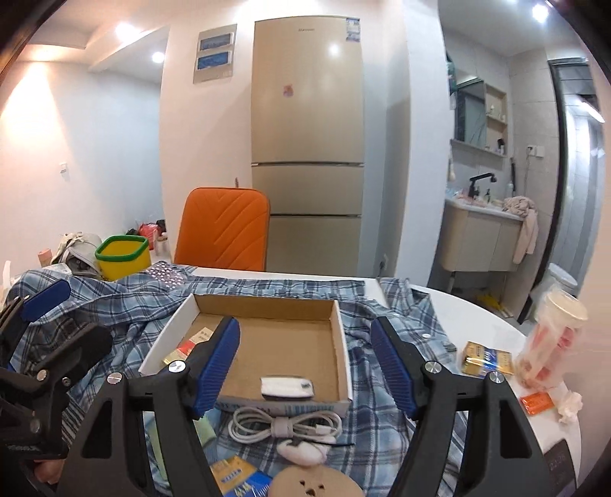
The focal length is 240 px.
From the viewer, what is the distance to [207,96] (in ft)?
4.19

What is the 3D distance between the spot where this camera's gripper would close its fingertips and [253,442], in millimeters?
161

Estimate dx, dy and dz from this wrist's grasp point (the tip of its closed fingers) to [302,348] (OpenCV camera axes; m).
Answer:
(-0.005, 0.092, 0.186)

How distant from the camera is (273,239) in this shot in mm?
1155

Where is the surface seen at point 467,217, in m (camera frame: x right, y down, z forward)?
(0.925, -0.230, 1.088)

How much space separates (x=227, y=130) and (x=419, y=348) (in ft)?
5.41

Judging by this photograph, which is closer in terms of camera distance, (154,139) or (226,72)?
(226,72)

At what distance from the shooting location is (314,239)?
3.741 ft

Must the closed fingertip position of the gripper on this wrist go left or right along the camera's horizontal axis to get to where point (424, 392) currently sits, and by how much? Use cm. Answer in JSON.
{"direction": "right", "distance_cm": 4.0}

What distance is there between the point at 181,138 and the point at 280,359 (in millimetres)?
1756

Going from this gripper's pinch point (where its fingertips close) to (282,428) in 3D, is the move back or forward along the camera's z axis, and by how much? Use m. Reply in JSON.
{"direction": "forward", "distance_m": 0.055}

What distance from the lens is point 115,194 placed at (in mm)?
2126

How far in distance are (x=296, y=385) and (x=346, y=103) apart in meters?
1.08

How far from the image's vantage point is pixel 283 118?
0.92 m

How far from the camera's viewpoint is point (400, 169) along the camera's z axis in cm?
116.6

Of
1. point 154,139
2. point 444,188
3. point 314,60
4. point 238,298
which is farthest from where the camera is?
point 154,139

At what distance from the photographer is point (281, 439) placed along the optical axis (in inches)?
7.37

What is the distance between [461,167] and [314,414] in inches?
72.36

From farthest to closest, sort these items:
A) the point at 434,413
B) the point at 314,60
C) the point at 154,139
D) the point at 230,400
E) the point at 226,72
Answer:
the point at 154,139, the point at 226,72, the point at 314,60, the point at 230,400, the point at 434,413

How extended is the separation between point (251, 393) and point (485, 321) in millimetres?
433

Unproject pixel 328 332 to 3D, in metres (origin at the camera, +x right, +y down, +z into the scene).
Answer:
(0.036, 0.114, 0.348)

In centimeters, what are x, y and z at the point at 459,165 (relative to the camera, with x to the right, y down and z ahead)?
(114.6, -68.5, 136.4)

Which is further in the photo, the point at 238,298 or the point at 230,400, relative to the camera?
the point at 238,298

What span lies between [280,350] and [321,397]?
0.10 metres

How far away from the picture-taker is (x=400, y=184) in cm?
118.3

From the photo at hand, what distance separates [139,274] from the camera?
0.42 meters

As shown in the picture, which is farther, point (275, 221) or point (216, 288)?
point (275, 221)
